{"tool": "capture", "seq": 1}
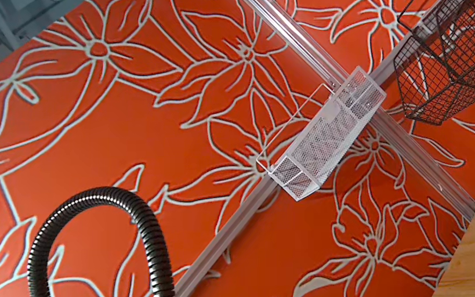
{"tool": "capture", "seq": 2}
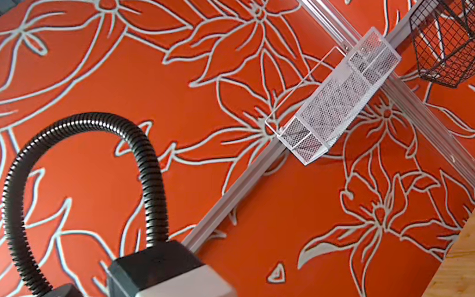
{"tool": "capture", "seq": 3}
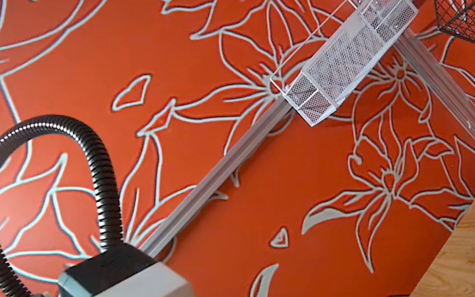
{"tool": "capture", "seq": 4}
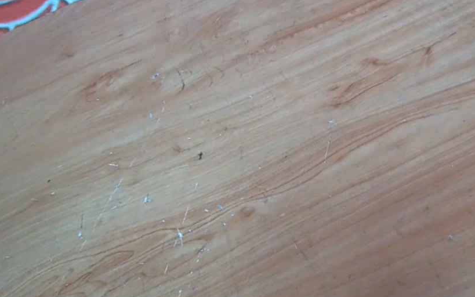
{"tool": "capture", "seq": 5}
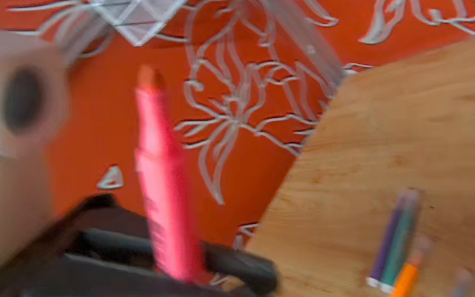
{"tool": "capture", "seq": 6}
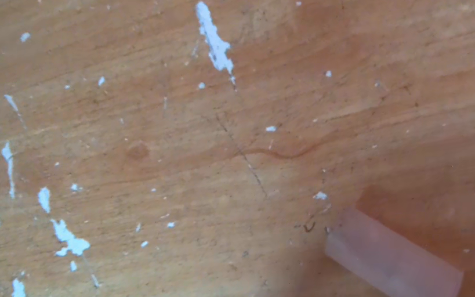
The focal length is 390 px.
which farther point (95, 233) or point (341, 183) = Point (95, 233)
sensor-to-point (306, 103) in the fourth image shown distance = 28.7 cm
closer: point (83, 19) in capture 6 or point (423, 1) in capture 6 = Point (423, 1) in capture 6
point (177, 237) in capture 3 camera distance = 72.9 cm
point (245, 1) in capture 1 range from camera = 96.6 cm
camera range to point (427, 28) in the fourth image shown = 28.0 cm
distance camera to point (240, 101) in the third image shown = 78.3 cm
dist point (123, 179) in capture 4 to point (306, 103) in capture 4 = 14.7 cm
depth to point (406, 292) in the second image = 78.6 cm
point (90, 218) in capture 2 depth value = 76.2 cm
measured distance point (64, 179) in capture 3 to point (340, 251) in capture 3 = 51.1 cm
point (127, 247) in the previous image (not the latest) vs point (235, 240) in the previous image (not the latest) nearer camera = Point (127, 247) in the previous image (not the latest)
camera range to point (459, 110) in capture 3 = 81.0 cm
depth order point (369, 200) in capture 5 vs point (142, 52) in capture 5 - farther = Point (142, 52) in capture 5
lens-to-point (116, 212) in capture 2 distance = 76.8 cm
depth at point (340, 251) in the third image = 75.1 cm
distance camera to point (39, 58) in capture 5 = 14.7 cm
